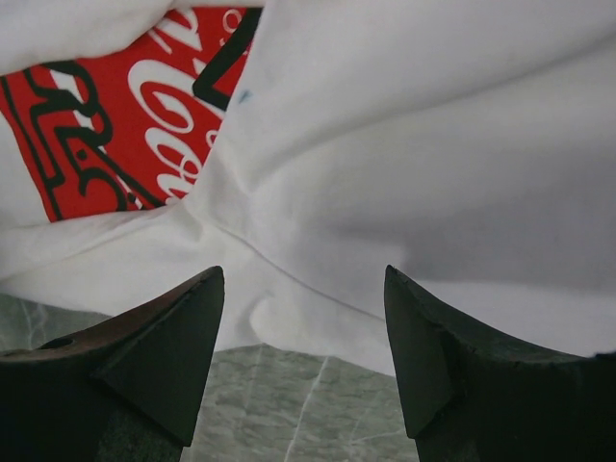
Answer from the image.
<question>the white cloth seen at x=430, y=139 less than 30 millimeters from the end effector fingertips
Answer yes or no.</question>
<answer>no</answer>
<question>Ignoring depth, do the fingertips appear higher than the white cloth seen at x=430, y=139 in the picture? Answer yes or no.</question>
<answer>no</answer>
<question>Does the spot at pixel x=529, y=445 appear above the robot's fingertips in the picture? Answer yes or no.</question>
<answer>no</answer>
